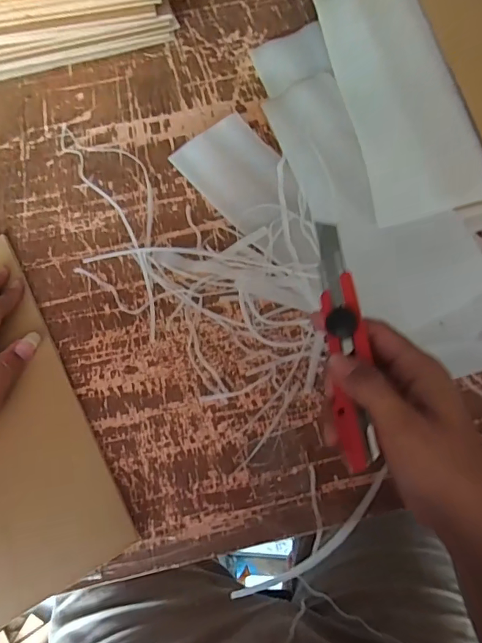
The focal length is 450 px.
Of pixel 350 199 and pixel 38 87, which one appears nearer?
pixel 350 199

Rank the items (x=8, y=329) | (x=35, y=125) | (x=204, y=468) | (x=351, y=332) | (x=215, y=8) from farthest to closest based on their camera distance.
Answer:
(x=215, y=8)
(x=35, y=125)
(x=8, y=329)
(x=204, y=468)
(x=351, y=332)

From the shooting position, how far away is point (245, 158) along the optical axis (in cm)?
48.2

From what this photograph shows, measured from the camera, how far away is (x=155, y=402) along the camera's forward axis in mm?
398

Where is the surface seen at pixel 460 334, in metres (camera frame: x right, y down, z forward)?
(0.186, 0.011, 0.378)

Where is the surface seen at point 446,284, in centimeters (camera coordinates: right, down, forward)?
(17.4, -3.1, 37.9)

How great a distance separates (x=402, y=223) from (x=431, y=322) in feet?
0.292

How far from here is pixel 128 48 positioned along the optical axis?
604 mm

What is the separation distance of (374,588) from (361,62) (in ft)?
2.014

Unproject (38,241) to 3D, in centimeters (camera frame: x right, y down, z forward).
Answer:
(-21.7, -8.5, 47.8)

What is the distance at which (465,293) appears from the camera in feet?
1.228

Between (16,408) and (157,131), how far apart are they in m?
0.350

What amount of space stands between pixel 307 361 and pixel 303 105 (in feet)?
1.001

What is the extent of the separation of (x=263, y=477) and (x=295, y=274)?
0.596 ft

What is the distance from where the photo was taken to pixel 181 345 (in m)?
0.419

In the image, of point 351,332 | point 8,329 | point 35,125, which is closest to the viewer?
point 351,332

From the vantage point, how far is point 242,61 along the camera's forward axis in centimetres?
58.5

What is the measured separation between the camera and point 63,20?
0.575 meters

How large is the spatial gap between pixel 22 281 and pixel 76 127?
221 mm

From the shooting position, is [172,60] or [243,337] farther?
[172,60]

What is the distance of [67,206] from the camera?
49.6cm

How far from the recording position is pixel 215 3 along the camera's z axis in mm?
646

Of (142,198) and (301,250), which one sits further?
(142,198)
